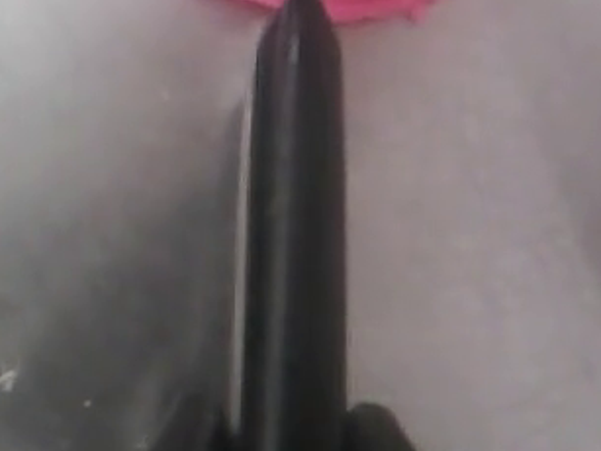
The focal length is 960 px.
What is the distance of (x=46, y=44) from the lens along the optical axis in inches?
5.31

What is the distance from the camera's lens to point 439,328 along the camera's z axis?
5.46 inches

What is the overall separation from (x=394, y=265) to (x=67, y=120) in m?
0.05

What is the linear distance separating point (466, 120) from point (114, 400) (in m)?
0.06

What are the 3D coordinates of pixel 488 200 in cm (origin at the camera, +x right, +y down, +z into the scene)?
(2.7, -0.4, 14.1)

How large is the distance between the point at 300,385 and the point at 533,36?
0.07 m

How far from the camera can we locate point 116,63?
5.35 inches

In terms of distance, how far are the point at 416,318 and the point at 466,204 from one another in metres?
0.02

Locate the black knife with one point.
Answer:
[292, 216]

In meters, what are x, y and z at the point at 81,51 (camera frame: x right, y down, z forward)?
(-0.030, -0.024, 0.136)

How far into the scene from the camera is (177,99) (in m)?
0.14

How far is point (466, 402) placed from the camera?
13.8 centimetres

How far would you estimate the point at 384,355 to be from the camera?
13.7 centimetres

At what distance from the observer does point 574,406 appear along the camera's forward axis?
139 millimetres

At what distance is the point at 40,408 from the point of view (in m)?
0.13
